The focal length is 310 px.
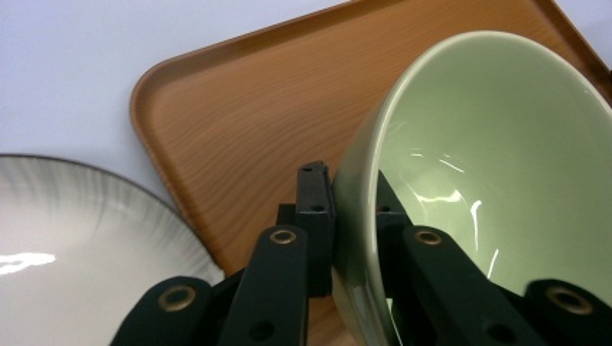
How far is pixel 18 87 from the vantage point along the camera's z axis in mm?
160

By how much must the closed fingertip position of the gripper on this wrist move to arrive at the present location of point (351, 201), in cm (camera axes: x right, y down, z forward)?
(0.2, 0.0, -3.2)

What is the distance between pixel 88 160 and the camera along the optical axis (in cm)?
15.9

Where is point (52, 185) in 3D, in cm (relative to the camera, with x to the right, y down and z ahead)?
(-11.1, 0.5, 13.6)

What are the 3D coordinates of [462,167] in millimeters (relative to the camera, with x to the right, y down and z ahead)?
(87, -3, 173)

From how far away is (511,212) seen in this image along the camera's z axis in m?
0.164

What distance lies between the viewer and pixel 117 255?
14.6cm

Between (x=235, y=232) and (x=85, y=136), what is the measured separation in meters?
0.093

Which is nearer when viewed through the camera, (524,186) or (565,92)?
(565,92)

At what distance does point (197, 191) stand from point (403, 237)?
5.00 inches

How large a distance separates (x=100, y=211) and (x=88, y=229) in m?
0.010

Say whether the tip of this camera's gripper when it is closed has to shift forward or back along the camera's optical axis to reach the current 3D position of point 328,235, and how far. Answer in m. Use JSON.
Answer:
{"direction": "back", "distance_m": 0.033}

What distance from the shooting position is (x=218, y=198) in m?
0.171

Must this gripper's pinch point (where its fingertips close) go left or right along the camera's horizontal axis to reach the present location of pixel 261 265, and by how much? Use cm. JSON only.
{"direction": "left", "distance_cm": 1.9}

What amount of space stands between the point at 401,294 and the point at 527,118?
0.114 metres

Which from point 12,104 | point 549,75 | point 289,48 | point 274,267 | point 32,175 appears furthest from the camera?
point 289,48

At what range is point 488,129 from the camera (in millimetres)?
157

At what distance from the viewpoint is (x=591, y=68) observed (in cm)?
29.2

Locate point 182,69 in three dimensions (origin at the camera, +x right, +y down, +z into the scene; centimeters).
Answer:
(-7.2, -6.1, 18.3)

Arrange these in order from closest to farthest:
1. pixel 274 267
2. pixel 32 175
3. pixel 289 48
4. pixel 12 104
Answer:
pixel 274 267 → pixel 32 175 → pixel 12 104 → pixel 289 48

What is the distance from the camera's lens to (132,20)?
0.620 ft

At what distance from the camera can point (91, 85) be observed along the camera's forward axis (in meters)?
0.171

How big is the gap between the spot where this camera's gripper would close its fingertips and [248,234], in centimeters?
7.4

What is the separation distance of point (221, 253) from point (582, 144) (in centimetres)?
16.8

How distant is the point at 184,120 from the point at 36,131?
7.0 cm

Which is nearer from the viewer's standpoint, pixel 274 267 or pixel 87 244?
pixel 274 267

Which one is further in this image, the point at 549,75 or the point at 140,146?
the point at 140,146
